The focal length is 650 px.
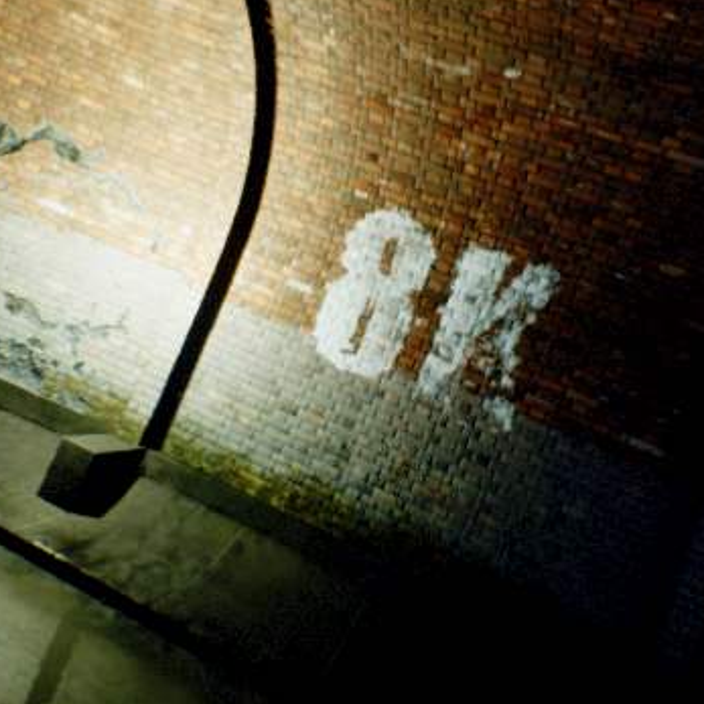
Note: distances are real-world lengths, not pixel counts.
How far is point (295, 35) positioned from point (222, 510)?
14.0 feet

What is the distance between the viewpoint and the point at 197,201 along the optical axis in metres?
6.55

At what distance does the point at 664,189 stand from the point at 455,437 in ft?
8.89

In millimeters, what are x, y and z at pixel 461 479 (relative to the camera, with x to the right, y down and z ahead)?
(992, 1117, 5799)

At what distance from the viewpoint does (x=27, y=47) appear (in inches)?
249

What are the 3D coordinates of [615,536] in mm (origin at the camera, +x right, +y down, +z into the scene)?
(2236, 1539, 5445)

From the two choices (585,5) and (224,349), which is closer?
(585,5)

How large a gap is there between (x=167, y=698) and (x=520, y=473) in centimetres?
316

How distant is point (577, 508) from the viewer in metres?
5.54

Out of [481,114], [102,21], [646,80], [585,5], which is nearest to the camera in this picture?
[585,5]

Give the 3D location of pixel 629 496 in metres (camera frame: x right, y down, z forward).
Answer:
(2.37, 1.21, 5.44)

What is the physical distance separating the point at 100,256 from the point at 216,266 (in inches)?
52.2

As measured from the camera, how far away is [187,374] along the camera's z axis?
21.4ft

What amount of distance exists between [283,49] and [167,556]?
14.3 feet

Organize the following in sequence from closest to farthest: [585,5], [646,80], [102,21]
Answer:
[585,5] → [646,80] → [102,21]

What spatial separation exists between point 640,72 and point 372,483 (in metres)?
4.00

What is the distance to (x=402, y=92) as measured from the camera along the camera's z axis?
5.26 m

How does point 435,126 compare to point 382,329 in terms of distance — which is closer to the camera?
point 435,126

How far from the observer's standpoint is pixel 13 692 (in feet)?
12.1

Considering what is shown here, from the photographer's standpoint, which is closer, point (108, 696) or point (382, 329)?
point (108, 696)

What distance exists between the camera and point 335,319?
6.18 metres

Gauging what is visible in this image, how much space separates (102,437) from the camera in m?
6.20

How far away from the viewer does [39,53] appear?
20.8 feet
